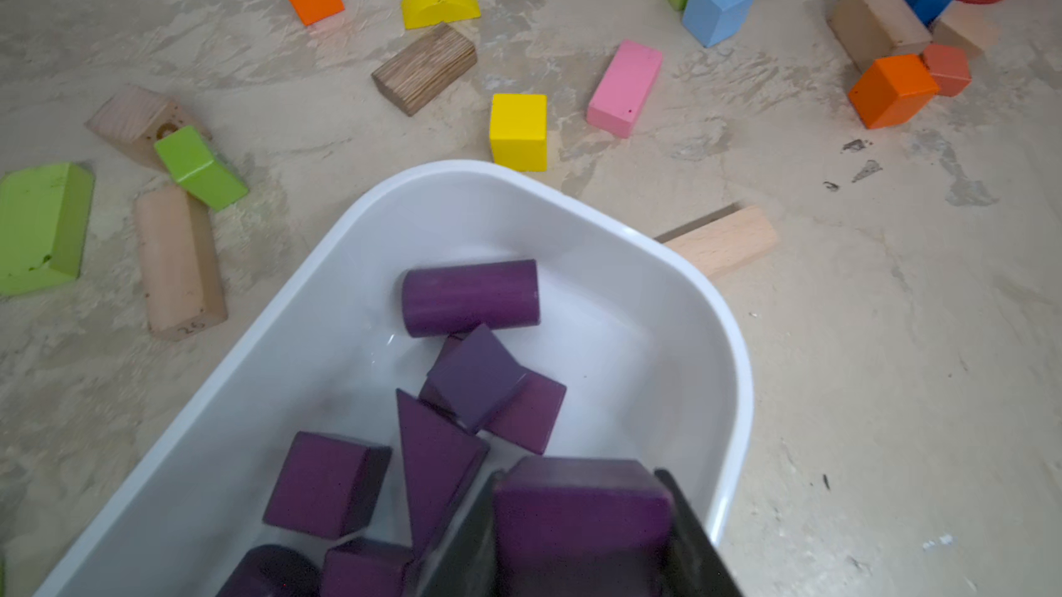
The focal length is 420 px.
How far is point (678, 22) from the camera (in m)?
0.302
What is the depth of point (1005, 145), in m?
0.273
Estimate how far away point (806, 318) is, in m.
0.220
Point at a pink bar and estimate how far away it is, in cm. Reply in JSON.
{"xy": [616, 105], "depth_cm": 25.1}
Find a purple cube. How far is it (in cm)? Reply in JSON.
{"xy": [332, 475], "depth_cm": 15.6}
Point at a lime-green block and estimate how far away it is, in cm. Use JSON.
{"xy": [198, 170], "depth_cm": 20.6}
